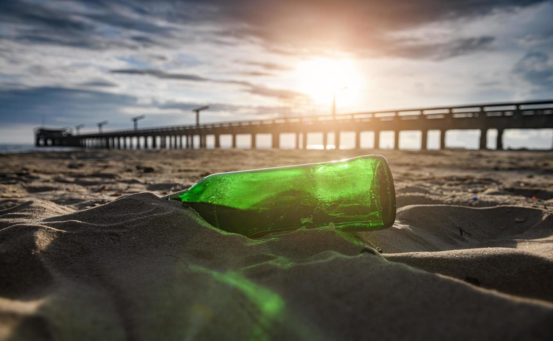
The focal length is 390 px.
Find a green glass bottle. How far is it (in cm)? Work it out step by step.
Position in the image: (298, 196)
Endpoints: (169, 198), (395, 193)
Apparent size = √((395 − 169)² + (198 − 193)²) = 226 px
True size ≈ 22.0 cm
Distance = focal length × true size ÷ apparent size = 390 × 22.0 ÷ 226 = 38.0 cm
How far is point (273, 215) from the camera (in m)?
0.373
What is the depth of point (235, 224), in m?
0.370
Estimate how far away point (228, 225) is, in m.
0.370
